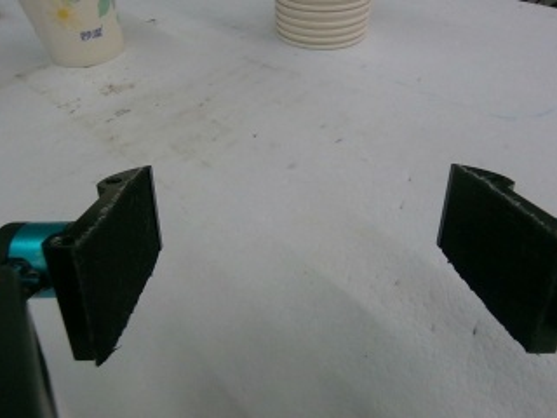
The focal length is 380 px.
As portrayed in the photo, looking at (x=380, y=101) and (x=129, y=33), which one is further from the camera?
(x=129, y=33)

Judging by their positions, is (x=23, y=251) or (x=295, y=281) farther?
(x=295, y=281)

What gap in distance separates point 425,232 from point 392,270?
0.083ft

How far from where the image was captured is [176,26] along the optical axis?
310 mm

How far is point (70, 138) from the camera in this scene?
20.3 cm

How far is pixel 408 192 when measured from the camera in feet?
0.561

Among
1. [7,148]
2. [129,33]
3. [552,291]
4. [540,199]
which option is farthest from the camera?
[129,33]

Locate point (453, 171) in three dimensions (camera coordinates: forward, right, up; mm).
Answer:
(101, 46, 10)

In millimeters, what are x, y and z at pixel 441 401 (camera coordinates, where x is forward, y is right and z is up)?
(110, 47, -56)

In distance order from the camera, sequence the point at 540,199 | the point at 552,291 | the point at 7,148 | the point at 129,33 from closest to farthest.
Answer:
the point at 552,291, the point at 540,199, the point at 7,148, the point at 129,33

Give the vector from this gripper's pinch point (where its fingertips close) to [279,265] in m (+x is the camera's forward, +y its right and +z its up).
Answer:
(0.031, -0.006, -0.015)

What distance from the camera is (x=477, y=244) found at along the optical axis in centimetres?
9.2

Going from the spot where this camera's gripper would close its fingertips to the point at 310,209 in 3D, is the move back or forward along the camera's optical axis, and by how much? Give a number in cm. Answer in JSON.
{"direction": "forward", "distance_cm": 5.1}

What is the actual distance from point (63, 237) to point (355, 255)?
4.13 inches

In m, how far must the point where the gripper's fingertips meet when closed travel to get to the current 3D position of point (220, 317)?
0.044

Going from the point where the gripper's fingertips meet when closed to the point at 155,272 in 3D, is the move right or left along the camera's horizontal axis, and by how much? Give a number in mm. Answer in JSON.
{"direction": "left", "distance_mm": 52}

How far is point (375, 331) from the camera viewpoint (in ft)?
0.411

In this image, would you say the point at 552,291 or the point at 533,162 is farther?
the point at 533,162

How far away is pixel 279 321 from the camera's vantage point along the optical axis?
5.04 inches

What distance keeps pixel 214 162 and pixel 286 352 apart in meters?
0.101

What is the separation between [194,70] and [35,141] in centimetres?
10.9

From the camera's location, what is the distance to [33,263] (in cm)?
7.5

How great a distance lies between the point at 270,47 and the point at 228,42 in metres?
0.034

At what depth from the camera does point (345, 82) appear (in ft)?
0.792

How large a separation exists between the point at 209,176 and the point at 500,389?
13.7cm

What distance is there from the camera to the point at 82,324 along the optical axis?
0.070 metres

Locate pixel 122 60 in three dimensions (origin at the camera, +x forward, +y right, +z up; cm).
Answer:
(26.9, -11.2, 10.8)
